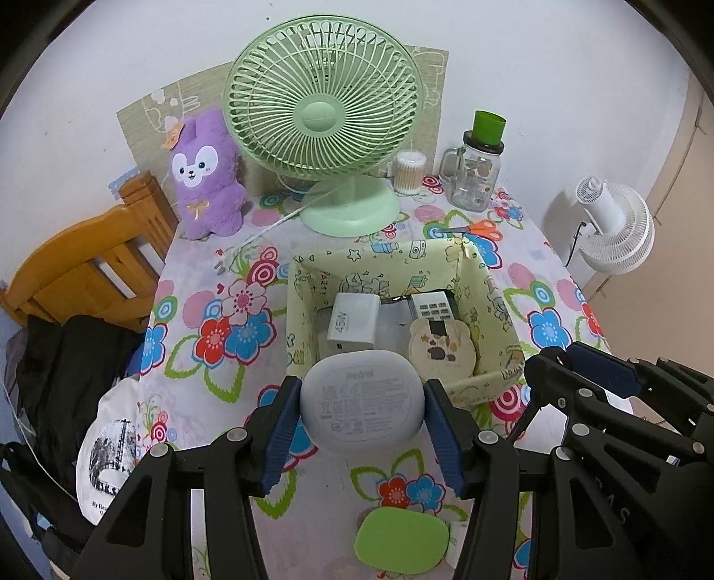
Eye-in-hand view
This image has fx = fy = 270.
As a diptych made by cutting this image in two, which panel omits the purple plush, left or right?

right

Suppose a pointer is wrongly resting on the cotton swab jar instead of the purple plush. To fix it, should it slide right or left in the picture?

left

